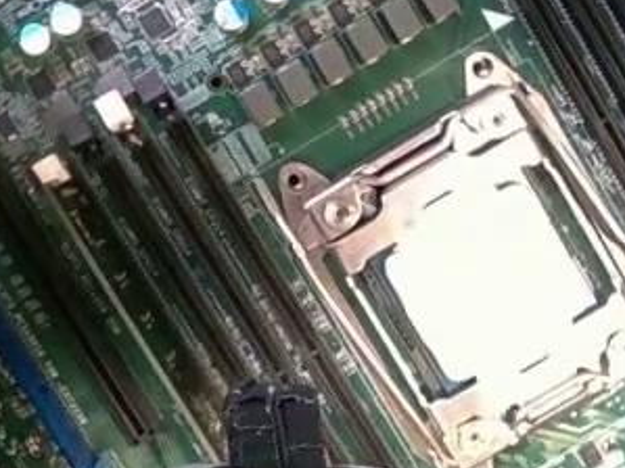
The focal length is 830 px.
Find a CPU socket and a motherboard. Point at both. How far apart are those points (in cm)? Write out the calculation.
CPU socket: pixel (494, 299), depth ≈ 21.1 cm
Motherboard: pixel (402, 124), depth ≈ 21.6 cm
Gap across the image ≈ 5.1 cm
Depth gap = 21.6 − 21.1 = 0.5 cm
Total distance = √(gap across the image² + depth gap²) = √(5.1² + 0.5²) = 5.1 cm
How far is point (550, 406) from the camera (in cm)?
21.6
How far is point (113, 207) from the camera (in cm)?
21.7
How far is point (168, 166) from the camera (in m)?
0.213
